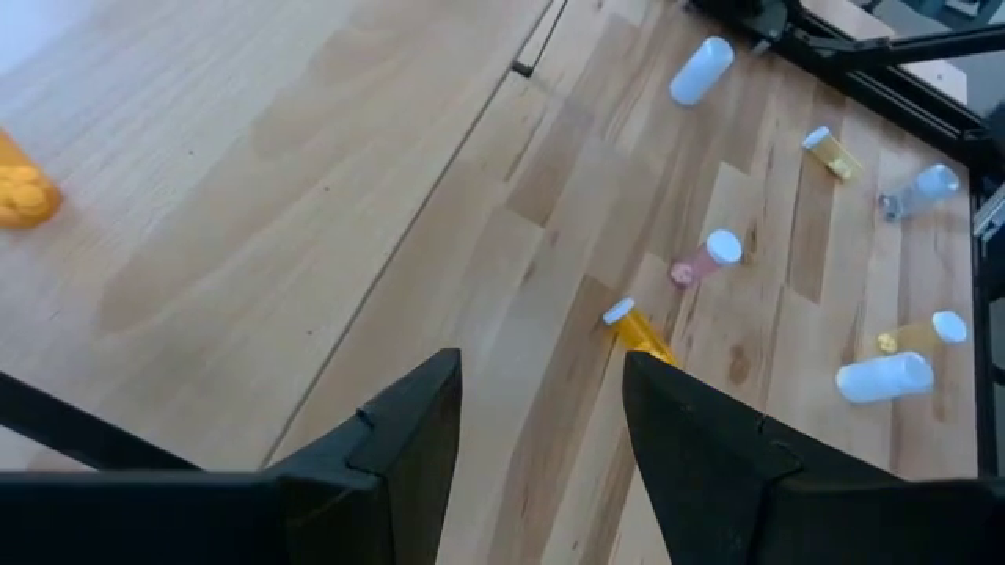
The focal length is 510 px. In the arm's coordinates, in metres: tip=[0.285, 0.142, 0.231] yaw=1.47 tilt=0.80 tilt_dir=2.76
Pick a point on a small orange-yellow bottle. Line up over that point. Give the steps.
Small orange-yellow bottle: at (639, 338)
Spot straight below the gripper: (422, 465)
Error right in the image ≈ 0.158 m
Error up in the image ≈ 0.093 m
Image right, in the arm's axes = (cos(yaw), sin(yaw)) = (cos(1.47), sin(1.47)) = (0.101, 0.995)
Image up, in the arm's axes = (-sin(yaw), cos(yaw)) = (-0.995, 0.101)
Move = error right × image right + error up × image up = 0.158 × (0.101, 0.995) + 0.093 × (-0.995, 0.101) = (-0.077, 0.167) m
New position = tip + move = (0.285, 0.142) + (-0.077, 0.167) = (0.208, 0.309) m
Distance to move = √((-0.077)² + 0.167²) = 0.184 m
Lined up before moving (within 0.02 m)? 0.184 ≥ 0.02, so no
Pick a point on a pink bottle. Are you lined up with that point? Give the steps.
Pink bottle: at (719, 251)
Spot straight below the gripper: (422, 465)
Error right in the image ≈ 0.205 m
Error up in the image ≈ 0.148 m
Image right, in the arm's axes = (cos(yaw), sin(yaw)) = (cos(1.47), sin(1.47)) = (0.101, 0.995)
Image up, in the arm's axes = (-sin(yaw), cos(yaw)) = (-0.995, 0.101)
Move = error right × image right + error up × image up = 0.205 × (0.101, 0.995) + 0.148 × (-0.995, 0.101) = (-0.127, 0.219) m
New position = tip + move = (0.285, 0.142) + (-0.127, 0.219) = (0.158, 0.361) m
Distance to move = √((-0.127)² + 0.219²) = 0.253 m
Lined up (within 0.02 m)? 0.253 ≥ 0.02, so no
